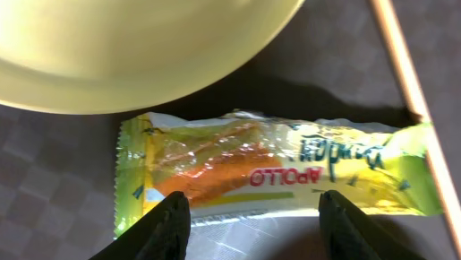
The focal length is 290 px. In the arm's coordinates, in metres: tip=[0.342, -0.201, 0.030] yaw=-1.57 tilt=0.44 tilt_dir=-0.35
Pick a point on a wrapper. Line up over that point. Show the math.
Wrapper: at (251, 164)
Where the gripper would land: (238, 179)
Error right in the image ≈ 0.006 m
Error up in the image ≈ 0.006 m
Image right, in the arm's axes = (cos(yaw), sin(yaw)) = (cos(-1.57), sin(-1.57)) = (0.001, -1.000)
Image up, in the arm's axes = (-sin(yaw), cos(yaw)) = (1.000, 0.001)
Move = error right · image right + error up · image up = 0.006 · (0.001, -1.000) + 0.006 · (1.000, 0.001) = (0.006, -0.006) m
Goal = tip + move = (0.342, -0.201) + (0.006, -0.006) = (0.348, -0.207) m
Length of the move = √(0.006² + (-0.006)²) = 0.008 m
Lined up before moving (within 0.02 m)? 0.008 < 0.02, so yes
